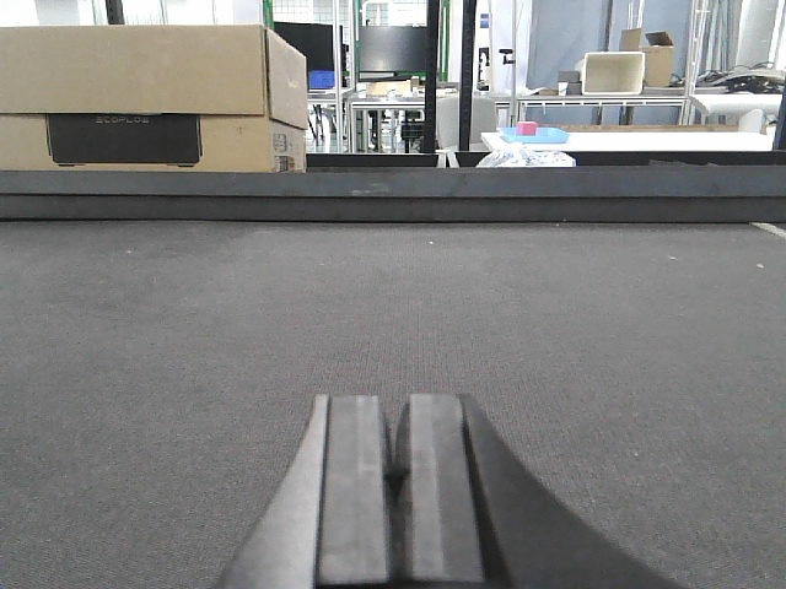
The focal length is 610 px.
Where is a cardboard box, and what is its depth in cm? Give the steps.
Location: (200, 98)
Opposite edges: (153, 26), (153, 169)
Span in pixels = 169 - 26 = 143 px
True span ≈ 20.8 cm
Depth = focal length × true span / span in pixels = 610 × 20.8 / 143 = 88.7 cm
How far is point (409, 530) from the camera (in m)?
0.083
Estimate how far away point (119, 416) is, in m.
0.417
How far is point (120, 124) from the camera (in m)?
0.930
